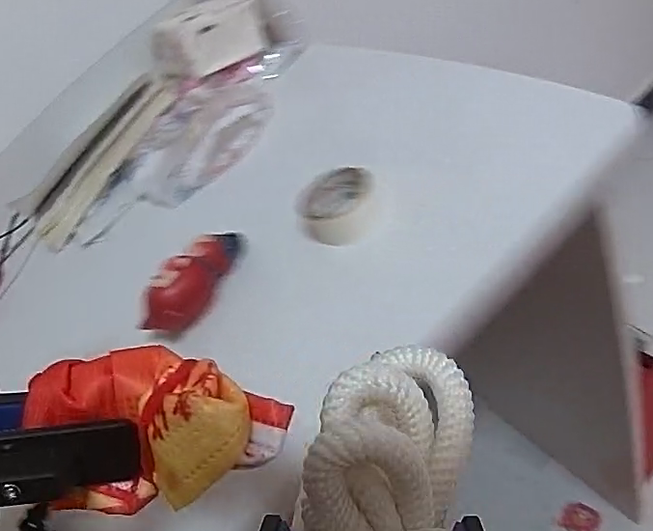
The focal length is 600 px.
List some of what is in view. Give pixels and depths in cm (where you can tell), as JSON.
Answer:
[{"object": "table", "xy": [443, 119], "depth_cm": 38.7}, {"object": "knotted white rope", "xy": [390, 505]}]

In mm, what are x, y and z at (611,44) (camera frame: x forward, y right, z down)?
(1168, 615, -523)

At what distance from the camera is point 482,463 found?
95.7cm

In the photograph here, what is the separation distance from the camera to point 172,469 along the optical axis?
5.49 inches

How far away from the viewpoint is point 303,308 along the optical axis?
12.96 inches

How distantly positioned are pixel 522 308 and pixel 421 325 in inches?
13.12

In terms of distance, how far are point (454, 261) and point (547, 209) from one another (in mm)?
55

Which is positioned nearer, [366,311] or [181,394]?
[181,394]

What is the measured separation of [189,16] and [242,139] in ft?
0.644

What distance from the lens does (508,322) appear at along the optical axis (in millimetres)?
638

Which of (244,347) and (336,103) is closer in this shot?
(244,347)

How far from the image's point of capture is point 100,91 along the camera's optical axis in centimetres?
67.6

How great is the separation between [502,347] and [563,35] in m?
0.729

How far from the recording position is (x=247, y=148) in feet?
1.622

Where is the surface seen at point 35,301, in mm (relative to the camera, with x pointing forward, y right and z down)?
(540, -287, 25)

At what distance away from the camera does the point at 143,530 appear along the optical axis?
0.918 feet

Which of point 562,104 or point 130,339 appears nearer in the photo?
point 562,104

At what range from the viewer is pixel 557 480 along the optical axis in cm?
87.0
